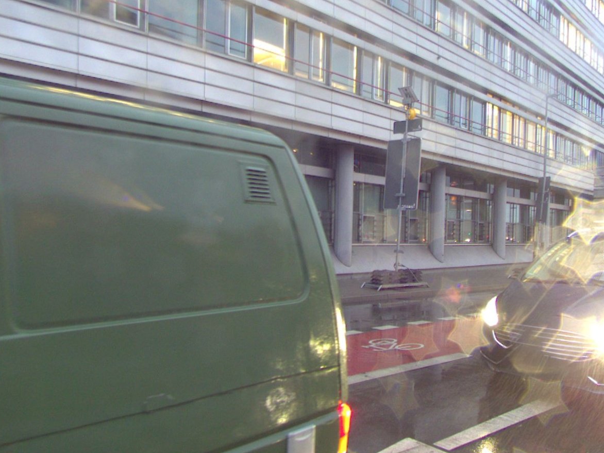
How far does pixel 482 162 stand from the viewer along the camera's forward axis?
2269 centimetres

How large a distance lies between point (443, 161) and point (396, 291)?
29.5ft

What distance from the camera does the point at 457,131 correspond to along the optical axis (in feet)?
68.6

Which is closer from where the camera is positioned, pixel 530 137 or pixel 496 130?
pixel 496 130

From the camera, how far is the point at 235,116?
182 centimetres

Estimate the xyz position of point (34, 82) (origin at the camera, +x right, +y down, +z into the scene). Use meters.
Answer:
(-0.70, -0.36, 1.34)

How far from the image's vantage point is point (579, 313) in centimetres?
464

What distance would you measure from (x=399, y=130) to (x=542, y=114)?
53.5ft

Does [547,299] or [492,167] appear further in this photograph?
[492,167]

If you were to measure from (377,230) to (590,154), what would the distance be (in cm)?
2202

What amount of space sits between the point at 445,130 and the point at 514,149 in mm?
6460

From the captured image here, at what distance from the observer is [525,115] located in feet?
85.6

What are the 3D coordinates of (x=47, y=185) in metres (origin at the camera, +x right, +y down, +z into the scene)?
(-0.61, -0.09, 1.22)

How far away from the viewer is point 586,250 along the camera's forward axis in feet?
22.8

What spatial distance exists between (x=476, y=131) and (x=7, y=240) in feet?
74.2

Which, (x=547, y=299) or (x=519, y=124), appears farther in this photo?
(x=519, y=124)

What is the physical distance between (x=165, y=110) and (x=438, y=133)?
19.4m

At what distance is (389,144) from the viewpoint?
51.0ft

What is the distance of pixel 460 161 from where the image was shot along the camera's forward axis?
21.3 metres

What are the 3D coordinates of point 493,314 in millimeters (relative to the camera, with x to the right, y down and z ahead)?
(2053, 901, 5481)

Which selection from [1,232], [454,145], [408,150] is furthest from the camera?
[454,145]

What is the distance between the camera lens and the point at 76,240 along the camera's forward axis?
47.9 inches

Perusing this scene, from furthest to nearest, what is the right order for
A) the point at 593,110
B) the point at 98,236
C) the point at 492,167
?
the point at 593,110 > the point at 492,167 > the point at 98,236
